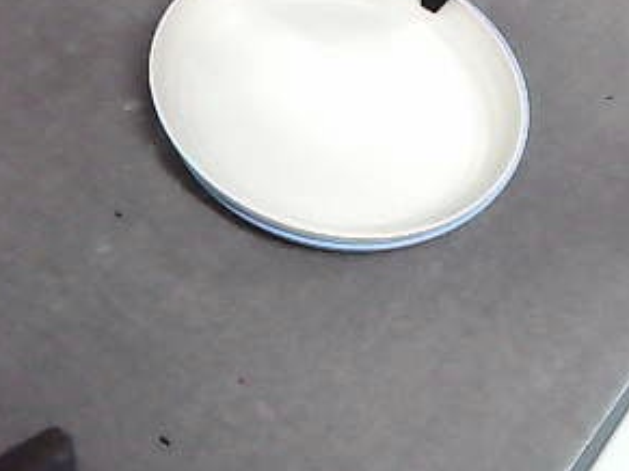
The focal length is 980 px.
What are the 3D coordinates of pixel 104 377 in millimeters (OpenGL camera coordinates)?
(-95, -65, -472)

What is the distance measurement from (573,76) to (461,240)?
5.61 inches

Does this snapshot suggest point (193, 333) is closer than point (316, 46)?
Yes

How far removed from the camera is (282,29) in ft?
1.884

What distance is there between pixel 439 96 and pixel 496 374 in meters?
0.169

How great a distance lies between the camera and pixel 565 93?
577 millimetres

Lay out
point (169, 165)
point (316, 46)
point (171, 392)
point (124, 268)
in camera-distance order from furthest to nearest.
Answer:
point (316, 46)
point (169, 165)
point (124, 268)
point (171, 392)

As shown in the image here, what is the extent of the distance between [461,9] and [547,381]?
22.7cm

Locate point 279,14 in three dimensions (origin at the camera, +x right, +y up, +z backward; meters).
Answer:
(-0.020, 0.130, -0.578)

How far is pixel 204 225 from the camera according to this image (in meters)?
0.516

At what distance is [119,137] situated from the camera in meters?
0.539

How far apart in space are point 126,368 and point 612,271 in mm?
255

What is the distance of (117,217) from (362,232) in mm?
123

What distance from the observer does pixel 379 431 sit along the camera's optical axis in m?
0.466

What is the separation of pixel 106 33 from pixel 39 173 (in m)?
0.100

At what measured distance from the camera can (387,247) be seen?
0.507m

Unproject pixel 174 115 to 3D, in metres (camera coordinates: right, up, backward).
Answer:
(-0.073, 0.063, -0.528)

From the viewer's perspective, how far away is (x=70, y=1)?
584 mm

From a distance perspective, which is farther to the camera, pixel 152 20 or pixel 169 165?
pixel 152 20

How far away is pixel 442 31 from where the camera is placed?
0.575 meters

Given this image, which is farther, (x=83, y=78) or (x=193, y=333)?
(x=83, y=78)

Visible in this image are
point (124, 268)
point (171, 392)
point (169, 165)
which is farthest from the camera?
point (169, 165)

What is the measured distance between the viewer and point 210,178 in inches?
20.08
